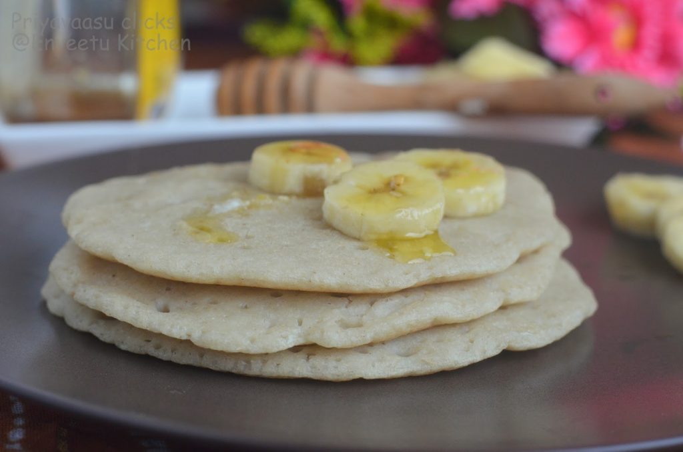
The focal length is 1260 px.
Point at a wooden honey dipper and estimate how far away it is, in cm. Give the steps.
Location: (425, 95)
Endpoints: (221, 88), (675, 98)
Apparent size = sqrt((675 - 221)^2 + (98 - 88)^2) = 454 px
Actual size: about 17.2 cm
Distance from the camera = focal length * actual size / apparent size = 1260 * 17.2 / 454 = 47.7 cm
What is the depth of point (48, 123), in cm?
43.9
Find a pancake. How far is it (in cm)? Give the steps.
Location: (363, 359)
Endpoints: (55, 314), (592, 310)
Apparent size = sqrt((592 - 55)^2 + (314 - 310)^2) = 537 px
Actual size: about 11.3 cm
Distance from the camera = focal length * actual size / apparent size = 1260 * 11.3 / 537 = 26.5 cm
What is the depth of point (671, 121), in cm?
55.6
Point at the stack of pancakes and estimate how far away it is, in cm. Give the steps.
Location: (305, 281)
Endpoints: (51, 265), (592, 298)
Apparent size = sqrt((592 - 51)^2 + (298 - 265)^2) = 542 px
Actual size: about 11.6 cm
Distance from the camera = focal length * actual size / apparent size = 1260 * 11.6 / 542 = 27.0 cm
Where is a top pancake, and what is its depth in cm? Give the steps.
Location: (287, 234)
Endpoints: (65, 224), (567, 241)
Apparent size = sqrt((567 - 65)^2 + (241 - 224)^2) = 502 px
Actual size: about 11.1 cm
Distance from the camera = focal length * actual size / apparent size = 1260 * 11.1 / 502 = 27.9 cm
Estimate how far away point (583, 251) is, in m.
0.339
